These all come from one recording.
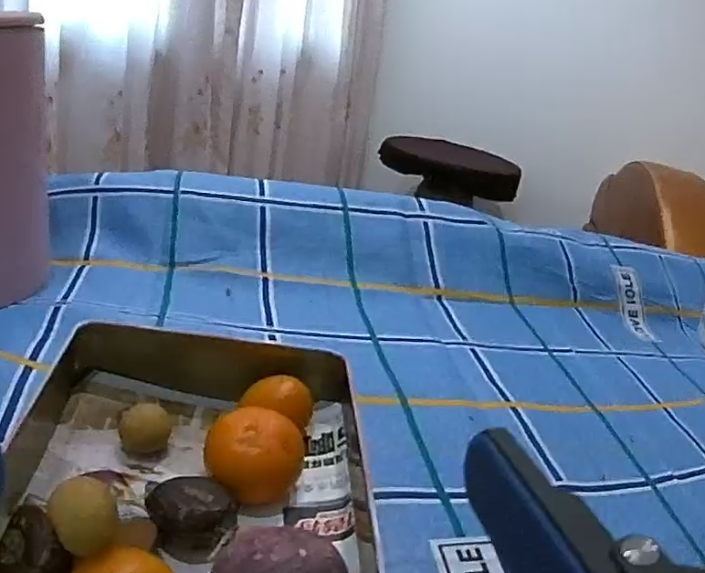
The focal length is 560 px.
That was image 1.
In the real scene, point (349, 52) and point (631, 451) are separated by 2.2 metres, point to point.
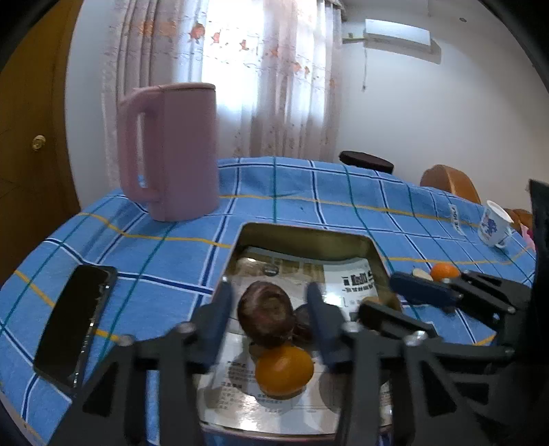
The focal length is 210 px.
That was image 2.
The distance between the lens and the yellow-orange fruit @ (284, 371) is 0.1 metres.
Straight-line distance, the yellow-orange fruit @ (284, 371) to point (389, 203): 0.4 metres.
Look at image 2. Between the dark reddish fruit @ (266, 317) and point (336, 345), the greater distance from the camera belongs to the dark reddish fruit @ (266, 317).
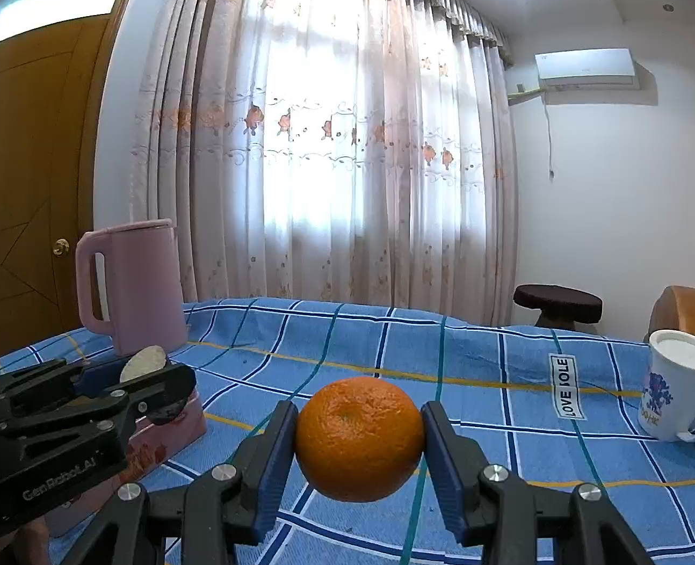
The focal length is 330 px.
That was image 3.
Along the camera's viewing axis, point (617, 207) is 1.7 metres out.
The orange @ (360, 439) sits 0.1 metres from the camera.
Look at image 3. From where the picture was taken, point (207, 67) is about 1.0 metres away.
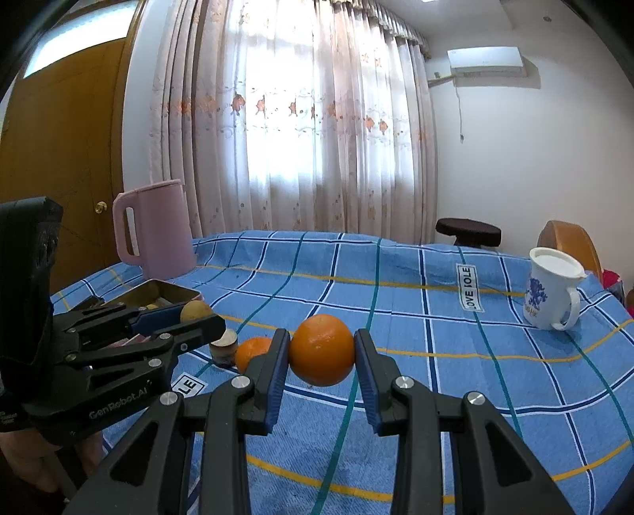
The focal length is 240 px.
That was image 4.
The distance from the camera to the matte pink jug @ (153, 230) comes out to 0.4 metres.
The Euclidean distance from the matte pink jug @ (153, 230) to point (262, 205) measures 0.9 metres.
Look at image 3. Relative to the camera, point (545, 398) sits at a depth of 0.3 metres.
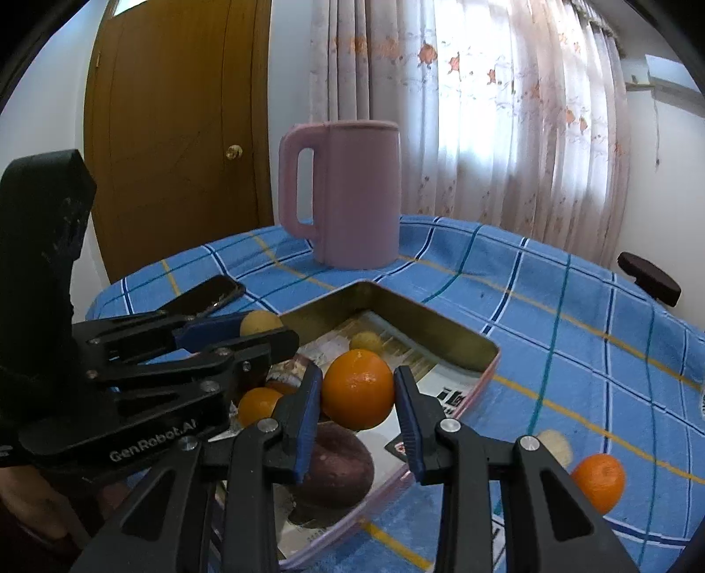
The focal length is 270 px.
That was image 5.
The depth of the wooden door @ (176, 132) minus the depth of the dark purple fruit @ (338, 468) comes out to 0.6 metres.
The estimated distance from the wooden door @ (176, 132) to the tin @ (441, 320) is 1.0 metres.
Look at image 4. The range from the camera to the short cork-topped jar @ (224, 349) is 0.2 metres.
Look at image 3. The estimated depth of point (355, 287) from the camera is 1.5 metres.
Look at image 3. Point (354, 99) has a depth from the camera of 1.4 metres.
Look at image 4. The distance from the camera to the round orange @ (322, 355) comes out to 0.1 metres.
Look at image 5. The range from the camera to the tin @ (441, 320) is 0.2 metres.
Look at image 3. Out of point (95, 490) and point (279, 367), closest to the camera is point (95, 490).
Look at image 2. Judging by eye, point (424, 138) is 1.7 metres from the camera.
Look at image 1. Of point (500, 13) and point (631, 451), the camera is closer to point (631, 451).
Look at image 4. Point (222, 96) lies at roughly 0.9 metres from the camera.
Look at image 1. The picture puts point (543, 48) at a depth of 2.3 metres.
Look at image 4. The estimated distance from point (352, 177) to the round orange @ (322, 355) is 1.6 metres.
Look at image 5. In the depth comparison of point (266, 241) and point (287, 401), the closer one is point (287, 401).
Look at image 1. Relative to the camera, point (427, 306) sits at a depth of 0.5 metres.
